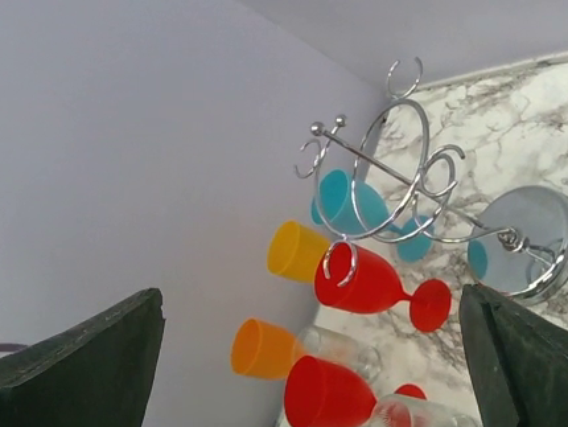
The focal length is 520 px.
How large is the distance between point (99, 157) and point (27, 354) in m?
0.740

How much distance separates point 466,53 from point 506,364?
74.7 centimetres

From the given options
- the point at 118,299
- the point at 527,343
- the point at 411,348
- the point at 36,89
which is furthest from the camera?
the point at 118,299

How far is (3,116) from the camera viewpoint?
74.1 cm

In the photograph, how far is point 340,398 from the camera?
56.3 centimetres

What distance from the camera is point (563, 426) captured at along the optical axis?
0.082 metres

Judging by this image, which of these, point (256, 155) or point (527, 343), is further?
point (256, 155)

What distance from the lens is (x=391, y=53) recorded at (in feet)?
2.805

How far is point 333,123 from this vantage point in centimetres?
97.0

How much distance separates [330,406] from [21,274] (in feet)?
1.583

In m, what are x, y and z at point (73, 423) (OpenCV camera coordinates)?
(-0.040, 0.040, 0.101)

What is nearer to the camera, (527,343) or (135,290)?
(527,343)

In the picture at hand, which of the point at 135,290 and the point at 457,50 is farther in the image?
the point at 135,290

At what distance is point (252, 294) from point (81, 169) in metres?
0.341

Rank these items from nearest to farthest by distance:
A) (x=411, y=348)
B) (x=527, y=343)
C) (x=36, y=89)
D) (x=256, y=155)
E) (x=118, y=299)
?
(x=527, y=343) < (x=411, y=348) < (x=36, y=89) < (x=118, y=299) < (x=256, y=155)

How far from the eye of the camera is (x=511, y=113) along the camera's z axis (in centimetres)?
69.4

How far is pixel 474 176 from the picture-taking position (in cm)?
71.0

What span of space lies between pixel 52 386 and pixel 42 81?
75.9 cm

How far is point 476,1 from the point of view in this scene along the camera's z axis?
25.44 inches

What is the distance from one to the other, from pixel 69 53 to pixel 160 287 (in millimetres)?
370

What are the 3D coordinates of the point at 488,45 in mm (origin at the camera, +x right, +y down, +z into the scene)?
(293, -242, 725)

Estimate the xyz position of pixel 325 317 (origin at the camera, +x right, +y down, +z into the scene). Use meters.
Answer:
(0.073, 0.182, 0.893)

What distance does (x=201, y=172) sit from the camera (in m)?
0.864
